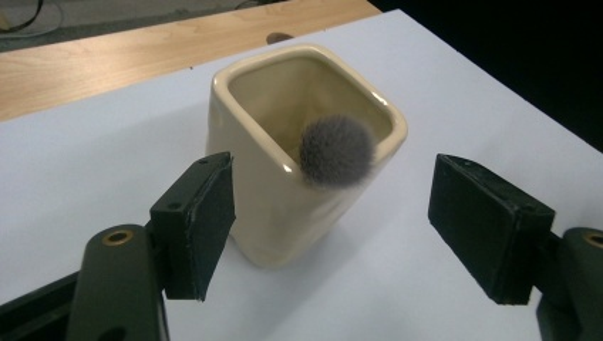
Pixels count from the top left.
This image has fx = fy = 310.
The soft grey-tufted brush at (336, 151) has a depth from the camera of 10.1 cm.
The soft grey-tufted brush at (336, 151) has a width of 2.5 cm.
